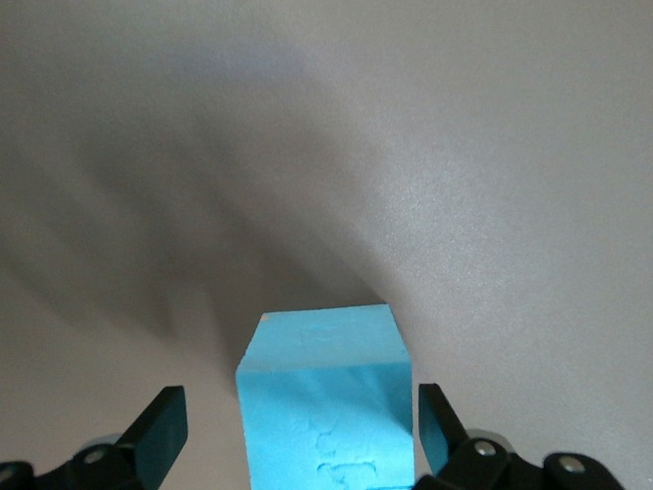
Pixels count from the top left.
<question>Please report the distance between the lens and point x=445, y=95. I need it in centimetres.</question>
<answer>Roughly 17.1cm</answer>
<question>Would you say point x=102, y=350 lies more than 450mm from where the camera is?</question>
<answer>No</answer>
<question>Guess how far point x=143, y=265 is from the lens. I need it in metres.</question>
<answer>Roughly 0.185m</answer>
